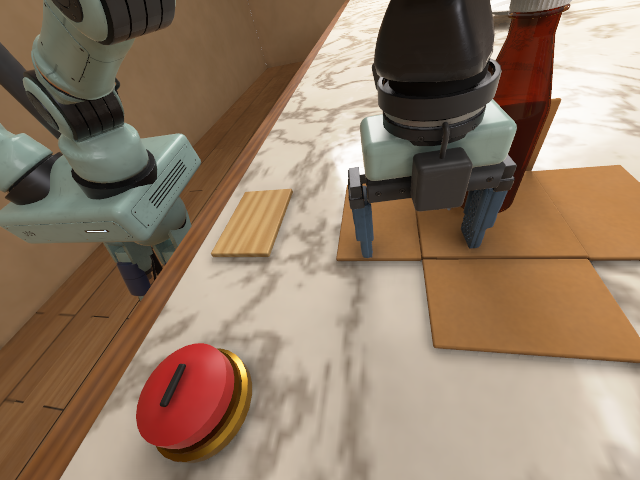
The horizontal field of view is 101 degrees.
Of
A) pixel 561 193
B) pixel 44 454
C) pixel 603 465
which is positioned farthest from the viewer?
pixel 561 193

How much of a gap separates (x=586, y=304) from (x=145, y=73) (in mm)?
3314

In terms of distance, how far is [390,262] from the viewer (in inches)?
11.15

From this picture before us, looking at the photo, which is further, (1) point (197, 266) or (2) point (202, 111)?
(2) point (202, 111)

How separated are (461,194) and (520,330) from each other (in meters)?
0.12

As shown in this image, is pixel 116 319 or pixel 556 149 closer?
pixel 556 149

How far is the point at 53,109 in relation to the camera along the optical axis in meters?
0.42

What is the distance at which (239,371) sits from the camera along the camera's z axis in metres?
0.22

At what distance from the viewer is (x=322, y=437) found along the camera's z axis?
19.0 centimetres

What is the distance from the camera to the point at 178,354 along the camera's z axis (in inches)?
8.30

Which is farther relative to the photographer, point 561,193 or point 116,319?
point 116,319

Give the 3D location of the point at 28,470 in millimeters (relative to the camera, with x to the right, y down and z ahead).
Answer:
(-244, 193, 222)

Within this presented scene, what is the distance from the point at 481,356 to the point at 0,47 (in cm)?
87.4

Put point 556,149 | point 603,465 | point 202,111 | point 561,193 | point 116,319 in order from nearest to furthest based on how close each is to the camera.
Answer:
point 603,465 → point 561,193 → point 556,149 → point 116,319 → point 202,111

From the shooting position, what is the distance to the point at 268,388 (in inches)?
8.67

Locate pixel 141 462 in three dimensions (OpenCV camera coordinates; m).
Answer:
(-0.135, 0.169, 0.202)

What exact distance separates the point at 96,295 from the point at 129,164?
63.04 inches

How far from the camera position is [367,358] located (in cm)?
22.1

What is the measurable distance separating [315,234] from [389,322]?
14.3cm

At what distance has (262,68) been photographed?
15.843ft

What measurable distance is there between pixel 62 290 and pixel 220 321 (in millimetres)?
2206

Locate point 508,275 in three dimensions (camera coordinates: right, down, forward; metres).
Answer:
(0.171, 0.032, 0.241)

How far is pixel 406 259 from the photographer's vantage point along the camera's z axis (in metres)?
0.28
